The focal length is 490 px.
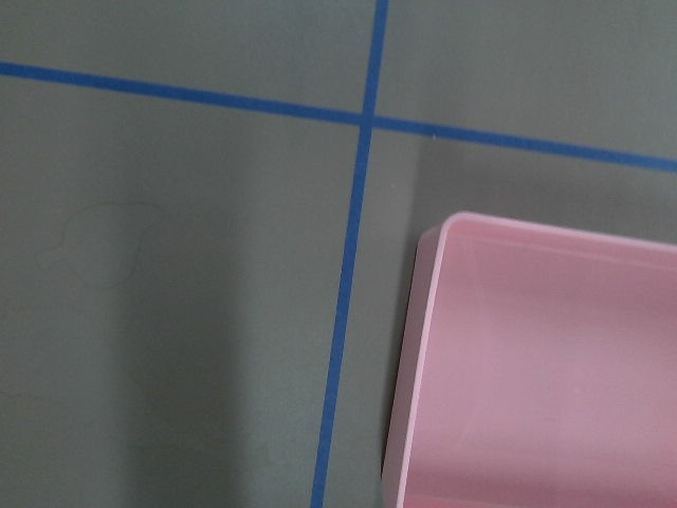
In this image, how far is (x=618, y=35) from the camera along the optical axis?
1.339 feet

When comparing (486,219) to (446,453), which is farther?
(446,453)

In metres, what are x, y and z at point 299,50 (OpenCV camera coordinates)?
(-0.032, -0.163, 0.394)

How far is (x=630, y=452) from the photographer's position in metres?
0.42

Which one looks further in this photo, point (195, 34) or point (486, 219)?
point (195, 34)

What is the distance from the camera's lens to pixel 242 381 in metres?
0.40

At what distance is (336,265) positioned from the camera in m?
0.40

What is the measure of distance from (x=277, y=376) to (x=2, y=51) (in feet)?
1.11

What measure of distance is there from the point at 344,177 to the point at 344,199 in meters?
0.02

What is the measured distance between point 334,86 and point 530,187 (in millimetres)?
183

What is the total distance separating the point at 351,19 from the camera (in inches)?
15.56

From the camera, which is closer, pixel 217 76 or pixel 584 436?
pixel 217 76

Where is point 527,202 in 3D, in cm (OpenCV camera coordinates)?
(15.7, -4.2, 41.0)

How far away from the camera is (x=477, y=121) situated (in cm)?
40.5

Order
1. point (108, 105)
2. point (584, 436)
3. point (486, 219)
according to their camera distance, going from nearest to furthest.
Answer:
point (486, 219) → point (108, 105) → point (584, 436)

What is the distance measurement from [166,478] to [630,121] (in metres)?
0.49

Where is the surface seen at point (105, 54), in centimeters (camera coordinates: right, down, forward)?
(-18.6, -15.7, 38.6)

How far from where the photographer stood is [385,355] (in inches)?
16.09

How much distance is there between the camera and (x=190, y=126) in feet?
1.29

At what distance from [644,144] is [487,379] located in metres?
0.24

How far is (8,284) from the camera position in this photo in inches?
15.34

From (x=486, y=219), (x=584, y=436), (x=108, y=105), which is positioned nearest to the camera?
(x=486, y=219)

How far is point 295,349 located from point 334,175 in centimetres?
14.7
